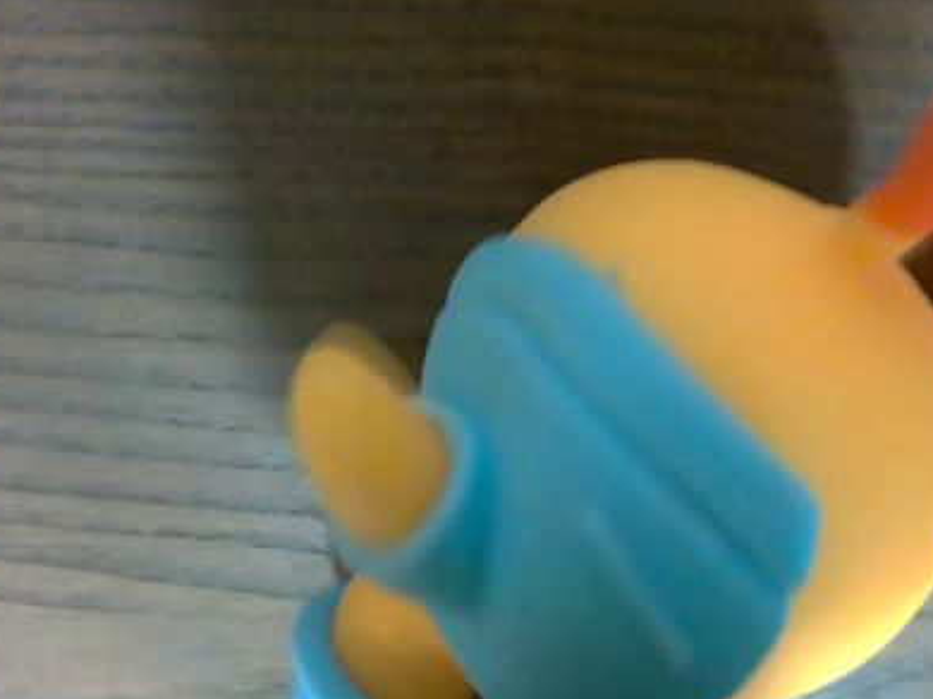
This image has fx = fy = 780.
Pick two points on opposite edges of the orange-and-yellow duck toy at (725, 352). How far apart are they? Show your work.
Real span: about 5.4 cm
Endpoints: (612, 167), (895, 631)
Apparent span = sqrt((895 - 612)^2 + (631 - 167)^2) = 543 px
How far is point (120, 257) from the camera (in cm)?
9.6
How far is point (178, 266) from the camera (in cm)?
9.7
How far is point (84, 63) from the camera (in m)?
0.086
